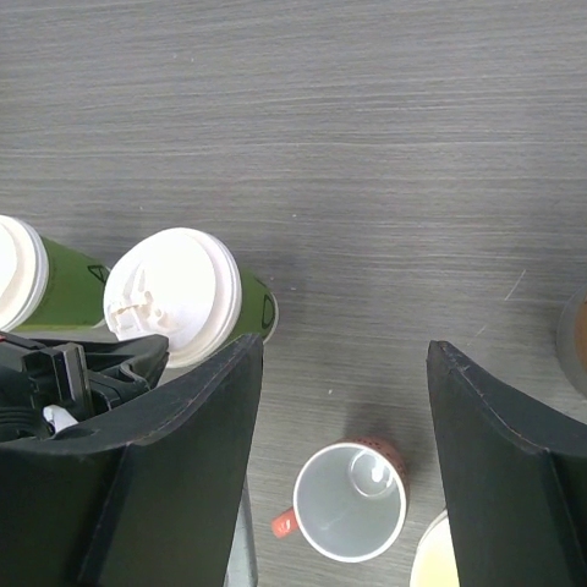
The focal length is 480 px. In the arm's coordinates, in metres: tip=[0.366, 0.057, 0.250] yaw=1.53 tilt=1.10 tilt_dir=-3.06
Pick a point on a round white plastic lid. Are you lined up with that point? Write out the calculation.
Round white plastic lid: at (174, 287)
Where the gripper would land, going straight down: (417, 377)
Error right in the picture ~ -0.137 m
Error up in the picture ~ 0.049 m
Picture right, in the arm's axes = (cos(yaw), sin(yaw)) = (cos(1.53), sin(1.53)) = (0.041, 0.999)
Picture up, in the arm's axes = (-sin(yaw), cos(yaw)) = (-0.999, 0.041)
Move = error right * picture right + error up * picture up = -0.137 * (0.041, 0.999) + 0.049 * (-0.999, 0.041) = (-0.055, -0.135) m
New position = tip + move = (0.366, 0.057) + (-0.055, -0.135) = (0.311, -0.078) m
Length of the move = sqrt((-0.055)**2 + (-0.135)**2) = 0.146 m
Lined up (within 0.02 m)? 0.146 >= 0.02, so no
